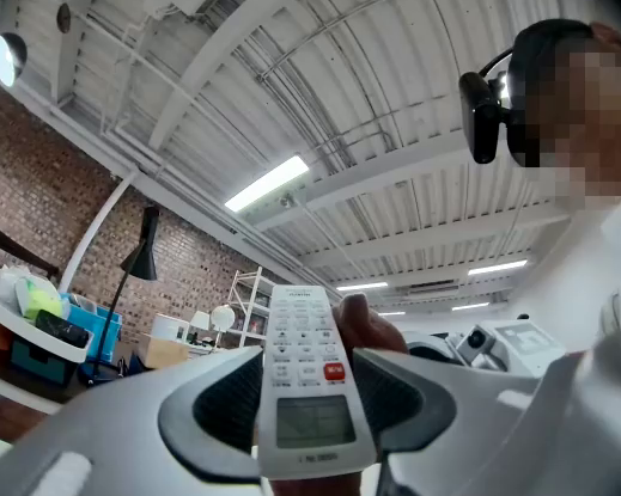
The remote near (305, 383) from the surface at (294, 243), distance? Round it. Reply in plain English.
~371 cm
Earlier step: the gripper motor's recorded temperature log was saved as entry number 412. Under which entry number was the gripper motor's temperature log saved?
The temperature log was saved as entry number 412.
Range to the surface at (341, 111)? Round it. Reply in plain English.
Estimated at 160 cm.
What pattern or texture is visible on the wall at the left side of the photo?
The wall has a brick pattern in reddish-brown tones.
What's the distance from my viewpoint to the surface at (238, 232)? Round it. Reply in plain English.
Around 305 cm.
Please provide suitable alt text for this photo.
A handheld device with a small screen is held by a gripper in a room with a high white ceiling and bright lights.
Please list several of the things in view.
Remote control, gripper jaws, ceiling lights, floor lamp, shelving, person
